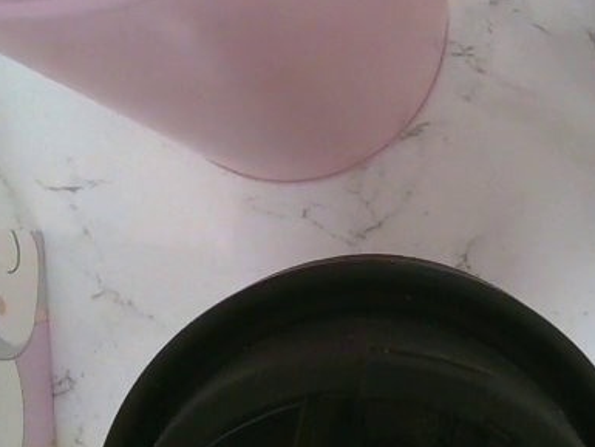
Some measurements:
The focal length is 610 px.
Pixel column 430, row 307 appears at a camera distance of 9.3 centimetres.
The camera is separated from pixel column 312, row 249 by 20.9 centimetres.
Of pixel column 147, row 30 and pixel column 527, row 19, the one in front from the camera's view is pixel column 147, row 30.
